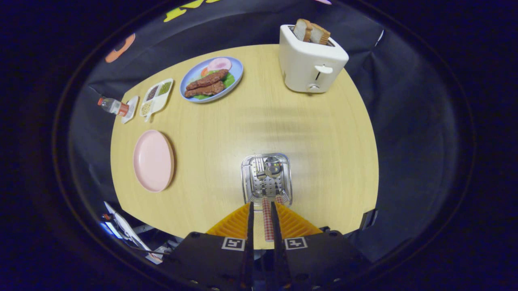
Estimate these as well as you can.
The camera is 297 mm above the table.
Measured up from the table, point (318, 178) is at 0 mm.
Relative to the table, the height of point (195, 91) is 35 mm.
